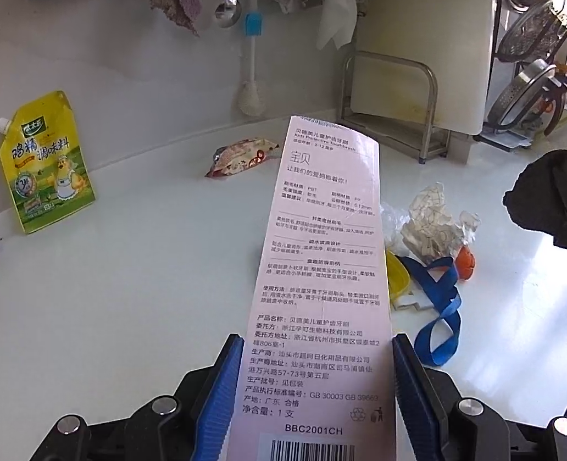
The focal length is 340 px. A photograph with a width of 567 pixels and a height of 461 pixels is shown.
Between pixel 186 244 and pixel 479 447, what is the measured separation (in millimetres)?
338

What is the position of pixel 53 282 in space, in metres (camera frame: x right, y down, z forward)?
(-0.259, 0.051, 0.308)

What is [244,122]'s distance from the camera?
1.878 feet

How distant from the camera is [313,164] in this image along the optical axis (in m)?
0.169

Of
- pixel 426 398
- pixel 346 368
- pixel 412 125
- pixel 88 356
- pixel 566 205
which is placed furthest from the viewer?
pixel 412 125

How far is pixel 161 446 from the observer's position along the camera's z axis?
0.060 m

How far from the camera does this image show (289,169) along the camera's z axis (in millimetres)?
166

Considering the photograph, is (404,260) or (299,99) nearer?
(404,260)

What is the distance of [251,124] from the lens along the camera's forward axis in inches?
22.74

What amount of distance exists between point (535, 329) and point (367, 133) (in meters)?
0.472

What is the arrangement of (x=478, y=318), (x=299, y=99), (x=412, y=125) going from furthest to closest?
(x=299, y=99), (x=412, y=125), (x=478, y=318)

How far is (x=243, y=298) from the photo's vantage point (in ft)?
0.950

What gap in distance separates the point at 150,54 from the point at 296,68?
0.267 meters

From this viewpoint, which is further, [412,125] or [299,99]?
[299,99]

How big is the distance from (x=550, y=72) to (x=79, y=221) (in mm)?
778

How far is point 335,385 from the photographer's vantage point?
102 mm

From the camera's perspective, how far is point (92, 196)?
1.447 ft

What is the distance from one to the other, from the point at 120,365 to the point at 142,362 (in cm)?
2.0

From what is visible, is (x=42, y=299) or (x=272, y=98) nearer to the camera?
(x=42, y=299)

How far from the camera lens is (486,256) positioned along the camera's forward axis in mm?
326

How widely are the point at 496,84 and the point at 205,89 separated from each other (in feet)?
1.631

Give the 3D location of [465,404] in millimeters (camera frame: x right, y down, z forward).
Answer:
(45, 44, 67)

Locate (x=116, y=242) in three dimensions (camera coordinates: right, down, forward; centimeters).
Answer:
(-19.9, 1.0, 36.4)
